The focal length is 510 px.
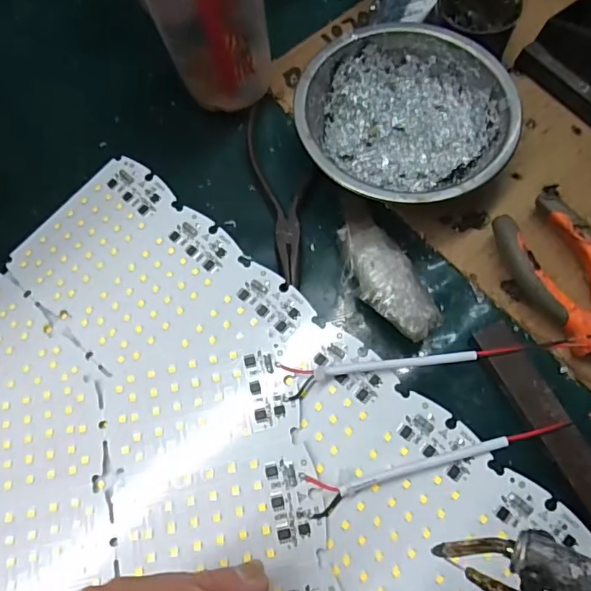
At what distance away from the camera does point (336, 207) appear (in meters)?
0.318

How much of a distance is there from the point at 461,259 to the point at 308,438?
14.7cm

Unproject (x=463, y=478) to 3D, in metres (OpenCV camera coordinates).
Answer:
(0.072, 0.078, 0.218)

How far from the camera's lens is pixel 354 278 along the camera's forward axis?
28.2cm

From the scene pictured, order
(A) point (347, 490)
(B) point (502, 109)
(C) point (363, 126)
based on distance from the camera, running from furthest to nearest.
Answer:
(C) point (363, 126) → (B) point (502, 109) → (A) point (347, 490)

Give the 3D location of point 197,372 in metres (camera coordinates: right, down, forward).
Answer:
(-0.046, 0.036, 0.240)

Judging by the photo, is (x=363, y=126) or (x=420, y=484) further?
(x=363, y=126)

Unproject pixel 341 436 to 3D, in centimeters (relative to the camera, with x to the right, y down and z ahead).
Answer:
(2.1, 6.3, 22.8)

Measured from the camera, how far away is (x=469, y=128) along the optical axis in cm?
31.2

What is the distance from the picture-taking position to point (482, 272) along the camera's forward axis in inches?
11.79

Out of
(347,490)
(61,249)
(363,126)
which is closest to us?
(347,490)

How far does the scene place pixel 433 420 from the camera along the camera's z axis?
22.7cm

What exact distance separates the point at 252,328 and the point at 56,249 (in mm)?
115

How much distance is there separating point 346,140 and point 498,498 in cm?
22.1

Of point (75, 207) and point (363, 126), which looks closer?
point (75, 207)

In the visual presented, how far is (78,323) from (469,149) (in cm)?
24.5

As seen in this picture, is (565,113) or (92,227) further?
(565,113)

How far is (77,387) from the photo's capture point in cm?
24.2

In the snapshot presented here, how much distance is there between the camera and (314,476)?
8.72 inches

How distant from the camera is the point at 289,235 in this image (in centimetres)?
30.3

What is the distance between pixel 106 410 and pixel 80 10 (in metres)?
0.320

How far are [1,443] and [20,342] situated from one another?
0.049 metres

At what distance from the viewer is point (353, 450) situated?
226 millimetres
